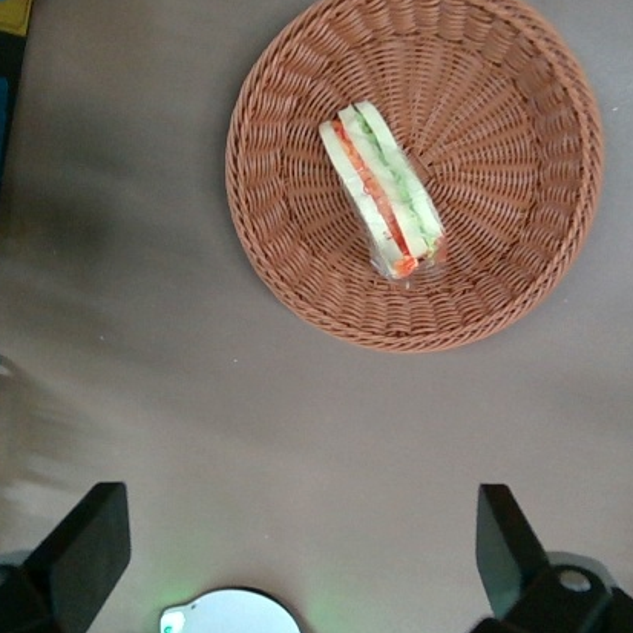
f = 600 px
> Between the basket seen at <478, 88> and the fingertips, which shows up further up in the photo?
the basket seen at <478, 88>
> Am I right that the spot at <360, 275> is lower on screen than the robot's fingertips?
no
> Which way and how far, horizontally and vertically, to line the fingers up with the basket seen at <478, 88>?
right by 0.116 m, then up by 0.170 m
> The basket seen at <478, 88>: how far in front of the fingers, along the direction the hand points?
0.346 m
